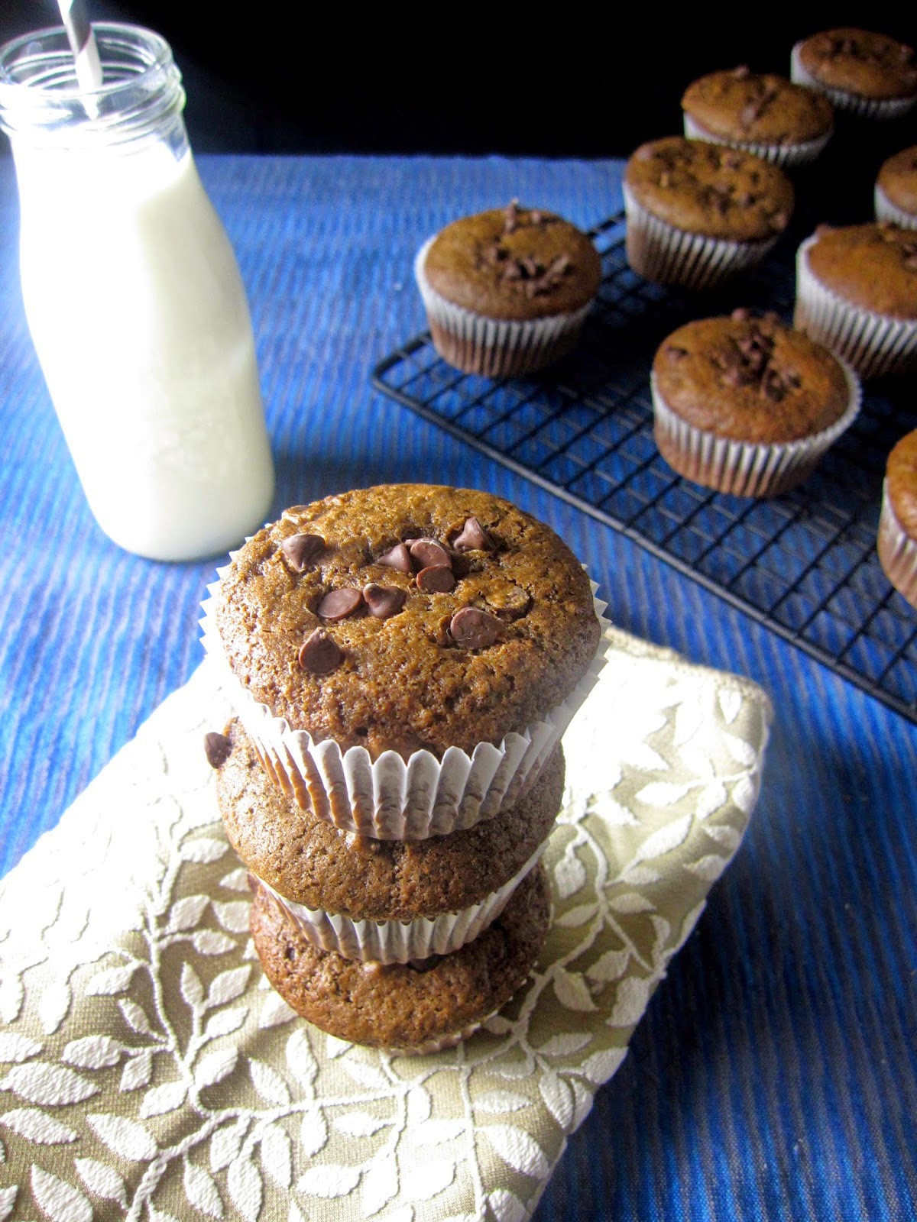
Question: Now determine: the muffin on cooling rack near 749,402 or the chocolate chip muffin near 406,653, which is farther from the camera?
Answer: muffin on cooling rack

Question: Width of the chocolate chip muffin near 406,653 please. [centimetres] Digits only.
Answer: 7.1

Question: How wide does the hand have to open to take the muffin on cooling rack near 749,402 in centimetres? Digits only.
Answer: 6.8

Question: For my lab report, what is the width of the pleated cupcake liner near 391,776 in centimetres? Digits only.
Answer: 6.0

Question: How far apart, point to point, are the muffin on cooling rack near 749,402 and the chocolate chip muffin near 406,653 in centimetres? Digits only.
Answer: 25.6

